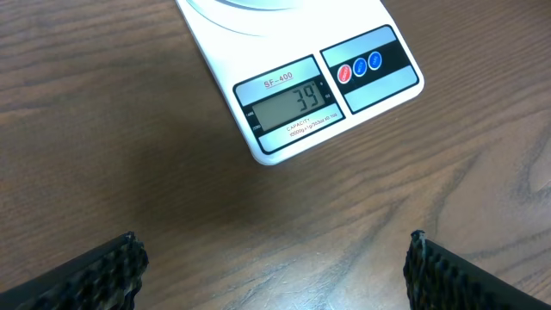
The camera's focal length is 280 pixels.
Input: Please estimate the fingertips' distance from the scale seen at [312, 65]. Use cm. No need to be exact.
Output: 16 cm
